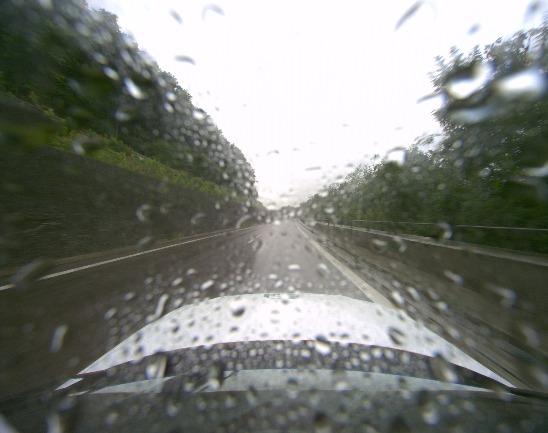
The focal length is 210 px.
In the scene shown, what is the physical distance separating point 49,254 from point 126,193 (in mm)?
5241

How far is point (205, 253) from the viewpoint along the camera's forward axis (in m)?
8.83

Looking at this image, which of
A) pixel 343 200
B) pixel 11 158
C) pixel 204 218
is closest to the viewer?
pixel 11 158

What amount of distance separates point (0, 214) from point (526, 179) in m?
17.8

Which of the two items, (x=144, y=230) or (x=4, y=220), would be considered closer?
(x=4, y=220)

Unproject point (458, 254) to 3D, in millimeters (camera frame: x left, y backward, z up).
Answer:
(-3372, -3824, -715)

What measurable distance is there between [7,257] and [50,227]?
5.10ft

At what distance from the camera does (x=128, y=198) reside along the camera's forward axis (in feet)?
37.3

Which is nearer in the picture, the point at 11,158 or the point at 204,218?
the point at 11,158

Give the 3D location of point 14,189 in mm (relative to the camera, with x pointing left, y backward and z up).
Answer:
(8398, -6535, 799)

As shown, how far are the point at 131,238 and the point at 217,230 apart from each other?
12.7 m

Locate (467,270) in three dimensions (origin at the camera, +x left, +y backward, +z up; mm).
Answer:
(-3378, -3657, -979)

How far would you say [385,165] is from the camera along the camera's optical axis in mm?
19185

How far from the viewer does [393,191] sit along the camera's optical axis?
1473cm

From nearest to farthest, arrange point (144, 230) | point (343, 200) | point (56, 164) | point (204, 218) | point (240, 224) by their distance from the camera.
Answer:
point (56, 164) < point (144, 230) < point (204, 218) < point (240, 224) < point (343, 200)

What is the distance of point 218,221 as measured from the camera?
987 inches

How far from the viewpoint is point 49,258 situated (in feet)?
22.4

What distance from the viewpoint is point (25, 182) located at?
6967 mm

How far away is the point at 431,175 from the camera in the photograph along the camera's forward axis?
12.9 metres

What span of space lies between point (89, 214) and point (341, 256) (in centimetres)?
1064

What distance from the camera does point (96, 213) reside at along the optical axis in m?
9.13

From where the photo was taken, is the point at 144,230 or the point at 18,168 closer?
the point at 18,168

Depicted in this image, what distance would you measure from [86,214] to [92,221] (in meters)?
0.37
